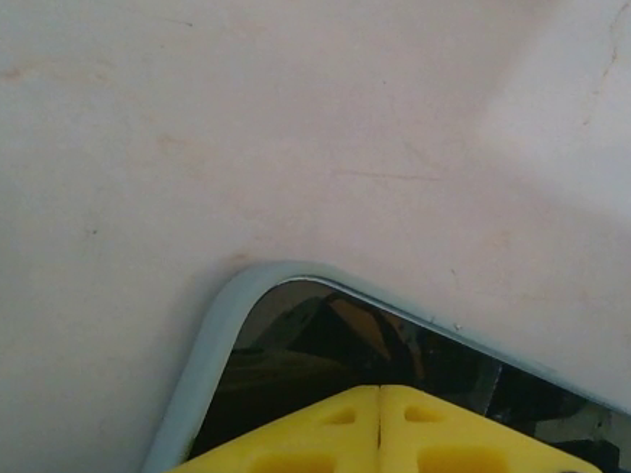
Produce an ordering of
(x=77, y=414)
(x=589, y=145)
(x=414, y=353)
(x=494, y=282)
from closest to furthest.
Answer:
(x=77, y=414) → (x=414, y=353) → (x=494, y=282) → (x=589, y=145)

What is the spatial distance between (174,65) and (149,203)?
0.022 metres

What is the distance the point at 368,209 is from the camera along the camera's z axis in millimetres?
114

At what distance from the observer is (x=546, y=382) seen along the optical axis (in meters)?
0.127

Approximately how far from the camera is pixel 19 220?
8.0 centimetres

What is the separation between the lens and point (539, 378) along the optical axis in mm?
126

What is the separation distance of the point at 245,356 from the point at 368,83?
59 millimetres

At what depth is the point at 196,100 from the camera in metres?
0.094

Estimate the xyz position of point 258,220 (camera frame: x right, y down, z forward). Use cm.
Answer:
(-1.0, -0.3, 10.0)

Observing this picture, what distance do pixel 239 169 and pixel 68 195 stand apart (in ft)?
0.089

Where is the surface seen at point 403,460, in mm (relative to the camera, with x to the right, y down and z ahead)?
(10, 26, 68)

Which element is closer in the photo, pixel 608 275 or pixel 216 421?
pixel 216 421

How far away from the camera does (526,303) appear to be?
142 mm

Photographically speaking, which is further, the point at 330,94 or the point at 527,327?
the point at 527,327

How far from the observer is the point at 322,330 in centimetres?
9.9

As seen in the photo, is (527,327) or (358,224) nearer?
(358,224)

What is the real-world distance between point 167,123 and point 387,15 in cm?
5.5

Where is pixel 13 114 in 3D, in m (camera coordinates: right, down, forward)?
(-0.041, -0.017, 0.080)

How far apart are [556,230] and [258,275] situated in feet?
0.304

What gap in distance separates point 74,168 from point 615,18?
0.555 feet

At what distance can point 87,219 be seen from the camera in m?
0.085

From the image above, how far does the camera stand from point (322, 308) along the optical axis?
0.099 m

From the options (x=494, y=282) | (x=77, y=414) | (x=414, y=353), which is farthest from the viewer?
(x=494, y=282)
